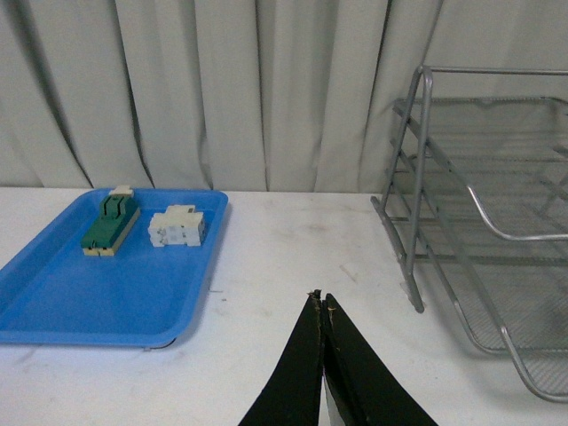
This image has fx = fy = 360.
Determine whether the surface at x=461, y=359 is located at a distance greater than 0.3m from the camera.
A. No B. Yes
B.
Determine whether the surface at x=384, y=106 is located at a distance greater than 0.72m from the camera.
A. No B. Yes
A.
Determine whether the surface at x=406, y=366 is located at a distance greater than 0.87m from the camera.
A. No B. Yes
A.
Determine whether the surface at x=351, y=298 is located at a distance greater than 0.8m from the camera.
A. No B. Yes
A.
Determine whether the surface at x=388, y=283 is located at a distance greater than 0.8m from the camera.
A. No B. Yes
A.
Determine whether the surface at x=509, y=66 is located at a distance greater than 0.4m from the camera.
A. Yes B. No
A.
